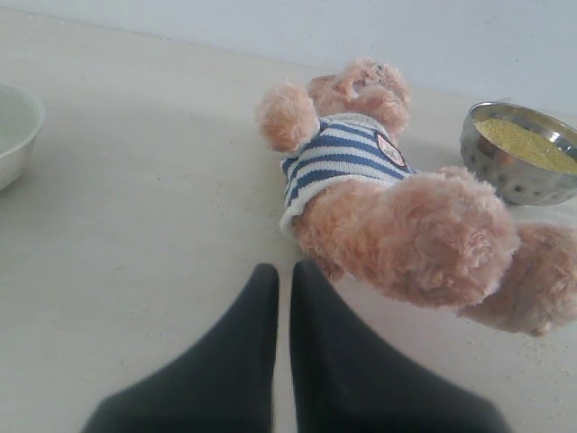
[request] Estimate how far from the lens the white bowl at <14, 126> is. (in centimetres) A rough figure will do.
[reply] Somewhere near 38cm.
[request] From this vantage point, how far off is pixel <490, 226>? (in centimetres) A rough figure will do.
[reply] It's 21cm away.
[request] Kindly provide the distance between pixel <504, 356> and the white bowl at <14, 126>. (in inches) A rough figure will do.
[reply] Looks like 17in.
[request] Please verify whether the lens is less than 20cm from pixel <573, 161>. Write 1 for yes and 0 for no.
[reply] 0
